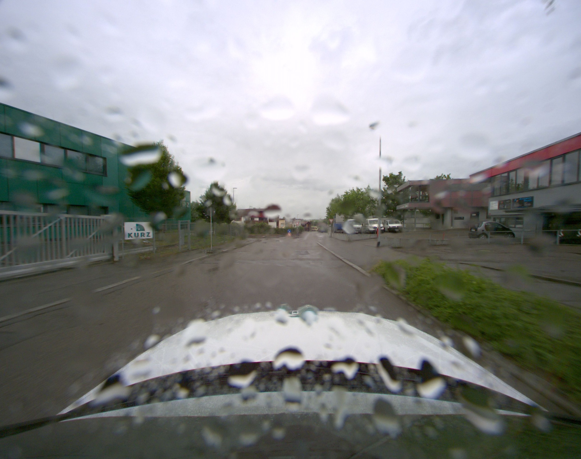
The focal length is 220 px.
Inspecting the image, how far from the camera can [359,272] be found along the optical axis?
753 centimetres

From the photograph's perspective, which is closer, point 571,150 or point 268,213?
point 571,150

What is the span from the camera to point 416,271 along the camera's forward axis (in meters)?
5.21

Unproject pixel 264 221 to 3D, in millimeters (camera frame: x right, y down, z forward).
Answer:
(-10111, -2424, 73846)

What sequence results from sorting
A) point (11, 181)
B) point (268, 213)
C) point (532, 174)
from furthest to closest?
point (268, 213) > point (532, 174) > point (11, 181)

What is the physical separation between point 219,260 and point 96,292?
5.88 m

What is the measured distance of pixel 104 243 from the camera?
33.4 feet

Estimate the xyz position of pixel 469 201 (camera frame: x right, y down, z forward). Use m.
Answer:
(22.91, -3.46, 28.43)

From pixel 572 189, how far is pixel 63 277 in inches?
998

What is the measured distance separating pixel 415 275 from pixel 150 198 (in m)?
21.1

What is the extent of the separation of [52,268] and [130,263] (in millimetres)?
2526

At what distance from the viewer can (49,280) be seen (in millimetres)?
6613

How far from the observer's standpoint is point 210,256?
522 inches

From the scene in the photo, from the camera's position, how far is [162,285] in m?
6.21

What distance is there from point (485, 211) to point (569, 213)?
16.9m

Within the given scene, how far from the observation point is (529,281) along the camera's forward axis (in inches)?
204

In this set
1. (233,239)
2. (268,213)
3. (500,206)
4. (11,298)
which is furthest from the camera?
(268,213)

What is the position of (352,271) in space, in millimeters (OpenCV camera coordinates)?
(2085, 1519, 7797)

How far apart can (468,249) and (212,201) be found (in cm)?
2530

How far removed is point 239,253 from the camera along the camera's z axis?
14.3 m

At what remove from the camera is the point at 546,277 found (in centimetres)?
542

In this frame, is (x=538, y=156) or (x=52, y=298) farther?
(x=538, y=156)

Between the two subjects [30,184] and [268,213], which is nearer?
[30,184]
